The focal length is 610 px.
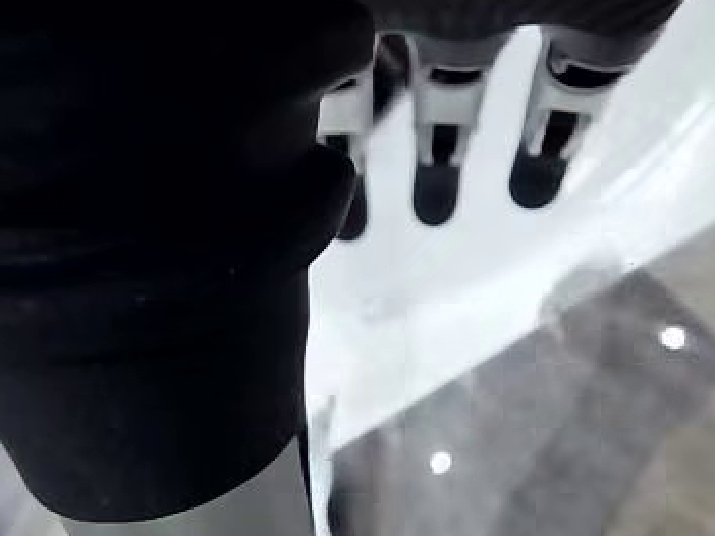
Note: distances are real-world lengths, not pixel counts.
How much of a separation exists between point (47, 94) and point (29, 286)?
1.7 cm

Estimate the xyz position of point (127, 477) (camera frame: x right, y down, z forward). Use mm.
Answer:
(-24, 22, 65)

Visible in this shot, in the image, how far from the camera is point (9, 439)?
0.214ft

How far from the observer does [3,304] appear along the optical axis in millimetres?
56

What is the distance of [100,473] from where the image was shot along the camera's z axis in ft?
0.212

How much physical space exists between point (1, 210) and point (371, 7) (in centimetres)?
5.6

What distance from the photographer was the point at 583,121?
13.5 centimetres

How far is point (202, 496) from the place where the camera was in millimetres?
69

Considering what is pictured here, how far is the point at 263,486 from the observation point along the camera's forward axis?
7.4cm

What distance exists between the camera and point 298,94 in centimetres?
6.0

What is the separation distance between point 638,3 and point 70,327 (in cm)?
8.4

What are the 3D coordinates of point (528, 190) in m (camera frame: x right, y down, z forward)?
(0.045, -0.020, 0.161)

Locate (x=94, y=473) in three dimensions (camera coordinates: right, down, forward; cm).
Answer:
(-2.7, 2.1, 6.5)

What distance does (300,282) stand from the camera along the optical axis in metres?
0.069

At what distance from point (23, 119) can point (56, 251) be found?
1.2 cm

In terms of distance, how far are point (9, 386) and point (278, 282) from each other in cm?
2.7

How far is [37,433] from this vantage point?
0.207ft
